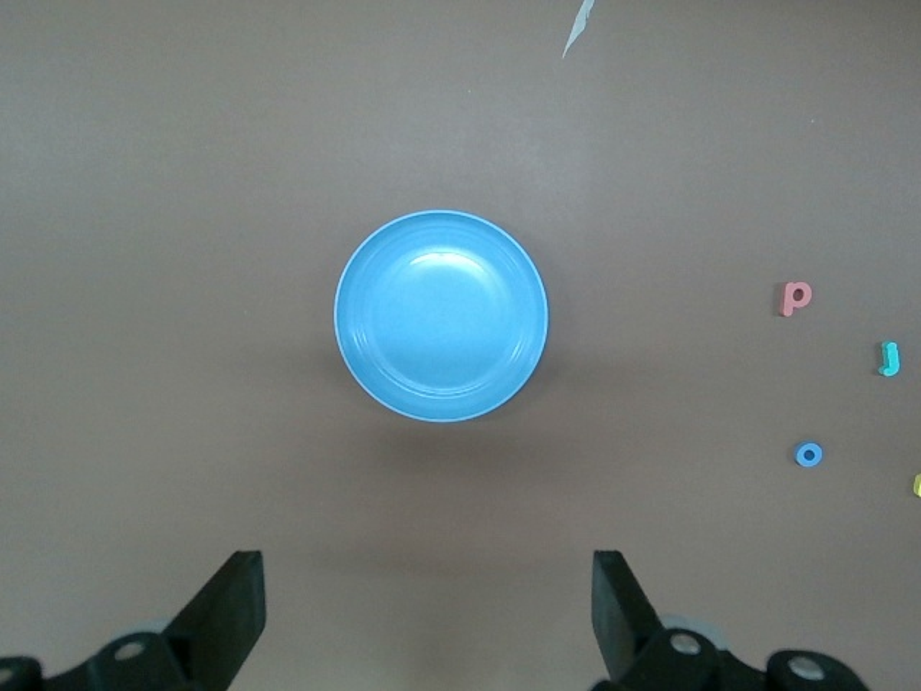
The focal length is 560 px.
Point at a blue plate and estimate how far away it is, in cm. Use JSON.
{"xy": [439, 295], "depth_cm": 53.0}
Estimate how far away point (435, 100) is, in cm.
50.2
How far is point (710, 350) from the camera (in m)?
0.54
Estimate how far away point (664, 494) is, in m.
0.57
